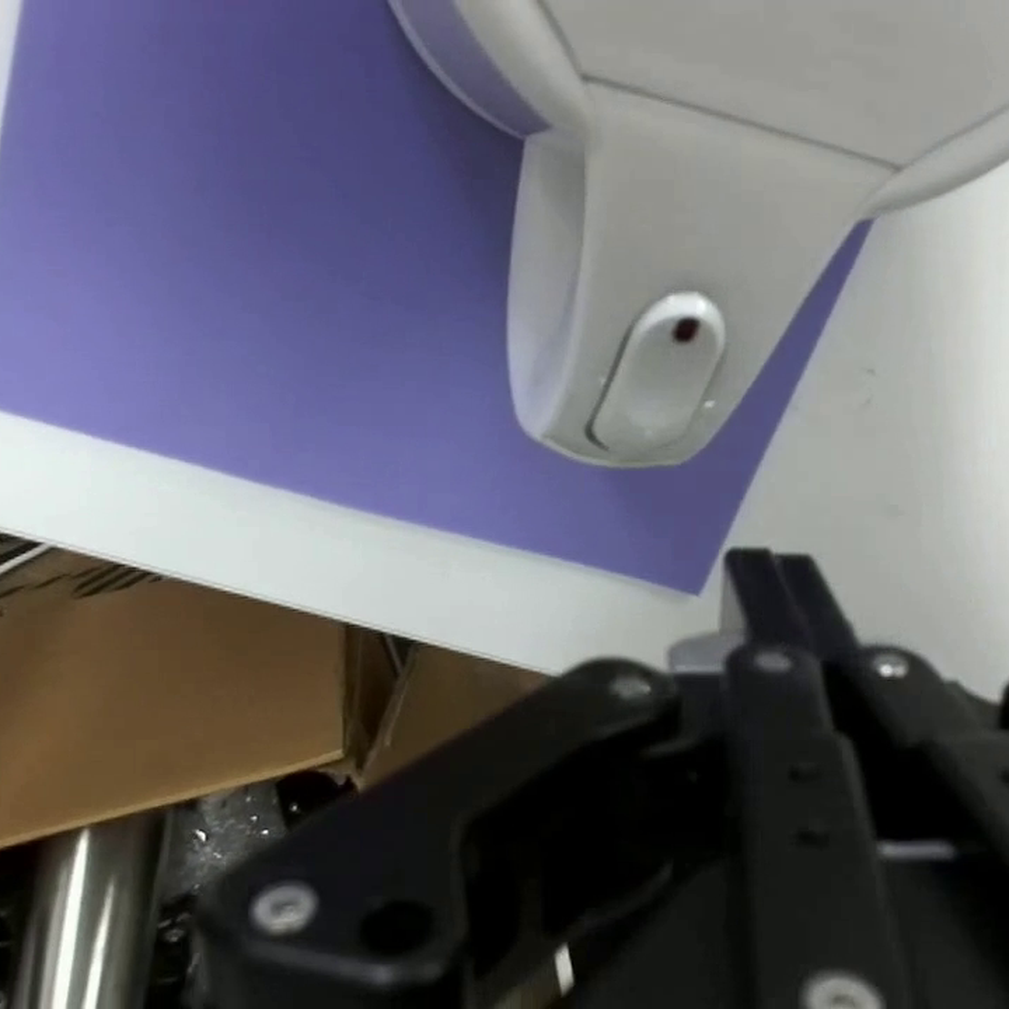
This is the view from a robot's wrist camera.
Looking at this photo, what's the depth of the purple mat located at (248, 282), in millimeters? About 319 mm.
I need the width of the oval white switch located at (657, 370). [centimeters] About 1.6 cm.
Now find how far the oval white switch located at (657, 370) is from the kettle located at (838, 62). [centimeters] About 5.3 cm.
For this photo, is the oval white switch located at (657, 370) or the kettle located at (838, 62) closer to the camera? The kettle.
